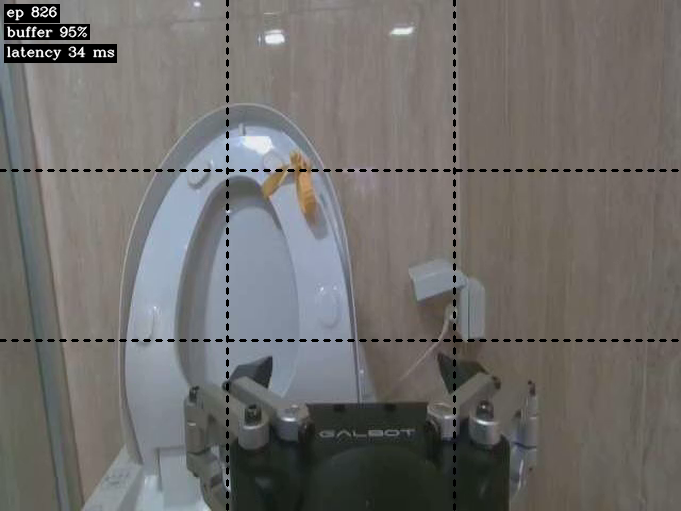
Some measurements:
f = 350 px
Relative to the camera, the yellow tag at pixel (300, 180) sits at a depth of 56.0 centimeters.
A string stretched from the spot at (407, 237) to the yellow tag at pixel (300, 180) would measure 42.5 centimeters.
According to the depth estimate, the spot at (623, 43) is 39.1 centimeters from the camera.
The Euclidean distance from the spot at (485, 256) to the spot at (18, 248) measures 110.8 centimeters.
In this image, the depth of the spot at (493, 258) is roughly 72.5 centimeters.
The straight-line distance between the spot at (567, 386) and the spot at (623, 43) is 34.3 centimeters.
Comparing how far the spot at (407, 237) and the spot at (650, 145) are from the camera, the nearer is the spot at (650, 145).
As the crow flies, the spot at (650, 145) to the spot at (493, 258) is 37.4 centimeters.
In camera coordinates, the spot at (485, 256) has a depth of 76.0 centimeters.
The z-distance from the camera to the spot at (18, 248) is 83.5 centimeters.
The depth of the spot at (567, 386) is 50.2 centimeters.
